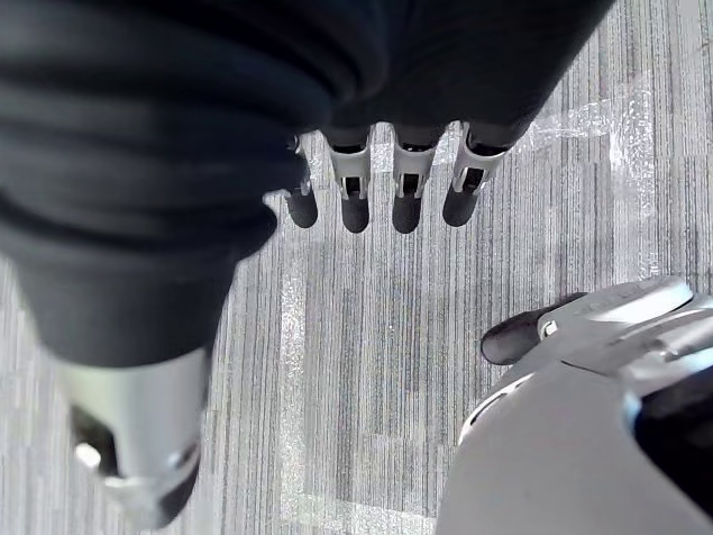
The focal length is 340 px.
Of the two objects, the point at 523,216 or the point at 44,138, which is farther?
the point at 523,216

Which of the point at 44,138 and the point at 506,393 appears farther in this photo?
the point at 506,393

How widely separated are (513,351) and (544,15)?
50.3 centimetres

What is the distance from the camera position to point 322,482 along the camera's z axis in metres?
0.610

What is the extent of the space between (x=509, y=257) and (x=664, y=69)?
36.6 centimetres

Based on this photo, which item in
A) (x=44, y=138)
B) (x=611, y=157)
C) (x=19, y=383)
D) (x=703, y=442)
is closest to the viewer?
(x=44, y=138)

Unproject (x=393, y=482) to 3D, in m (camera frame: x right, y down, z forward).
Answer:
(0.064, 0.371, 0.572)

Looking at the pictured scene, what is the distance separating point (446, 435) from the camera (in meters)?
0.557

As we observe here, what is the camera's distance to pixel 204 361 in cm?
6.8

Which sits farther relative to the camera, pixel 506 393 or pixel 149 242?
pixel 506 393

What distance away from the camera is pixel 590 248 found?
1.747 feet

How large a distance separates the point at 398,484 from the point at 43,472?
3.135 feet

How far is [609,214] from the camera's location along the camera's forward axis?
53.1cm

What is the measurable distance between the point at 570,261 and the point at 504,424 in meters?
0.504

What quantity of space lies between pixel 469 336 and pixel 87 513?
99.6 cm

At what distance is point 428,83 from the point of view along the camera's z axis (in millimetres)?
75

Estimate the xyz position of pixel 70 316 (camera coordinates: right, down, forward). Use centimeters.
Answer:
(-4.7, 0.8, 5.4)

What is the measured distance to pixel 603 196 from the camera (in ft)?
1.757

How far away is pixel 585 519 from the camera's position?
0.078 meters

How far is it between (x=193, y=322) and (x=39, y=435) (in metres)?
1.219

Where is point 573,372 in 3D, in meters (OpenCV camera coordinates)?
(0.077, 0.037, 0.121)

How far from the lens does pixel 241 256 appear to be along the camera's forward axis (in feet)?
0.215

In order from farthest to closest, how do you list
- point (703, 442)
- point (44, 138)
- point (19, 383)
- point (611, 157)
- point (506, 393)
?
point (19, 383) → point (611, 157) → point (506, 393) → point (703, 442) → point (44, 138)
